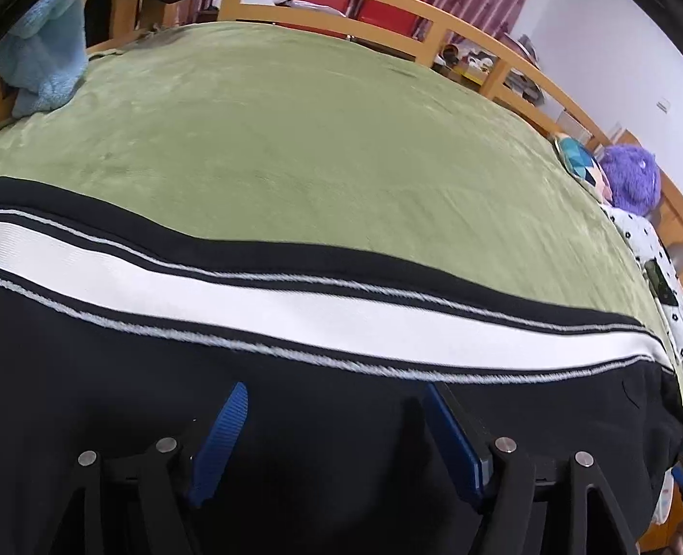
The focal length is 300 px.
Looking at the surface at <315, 124> and the surface at <235, 185>, the one further back is the surface at <315, 124>.
Along the camera's viewing axis, the surface at <379, 195> is 25.8 centimetres out.
In this image, the depth of the surface at <263, 70> is roughly 41.0 centimetres.
The vector from the surface at <315, 124> to the surface at <472, 243> has a length of 21.7 centimetres.
The surface at <409, 171> lies at roughly 30.6 centimetres from the camera.
The picture puts the surface at <330, 148> at a depth of 28.6 centimetres.
